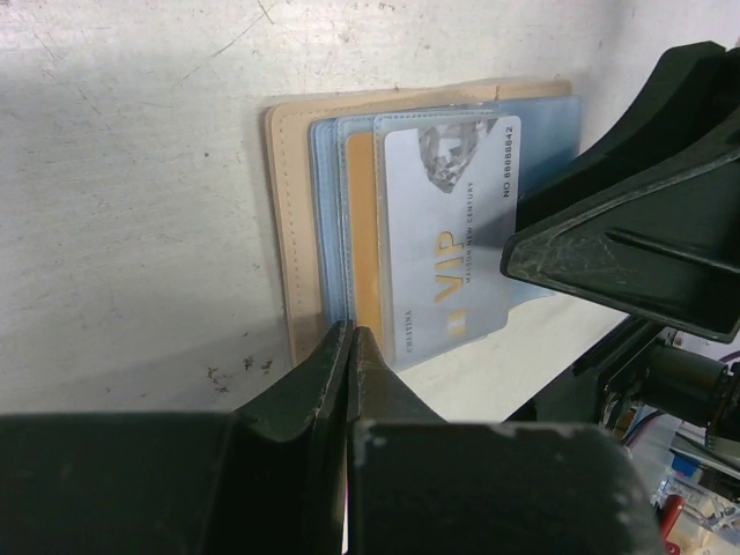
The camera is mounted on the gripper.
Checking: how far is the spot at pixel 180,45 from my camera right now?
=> That's 0.106 meters.
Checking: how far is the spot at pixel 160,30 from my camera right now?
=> That's 0.103 meters.
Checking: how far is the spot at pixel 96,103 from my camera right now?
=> That's 0.099 meters.
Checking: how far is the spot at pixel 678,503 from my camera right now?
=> That's 0.663 meters.
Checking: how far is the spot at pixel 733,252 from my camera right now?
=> That's 0.149 meters.
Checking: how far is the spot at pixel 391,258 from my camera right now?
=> That's 0.153 meters.
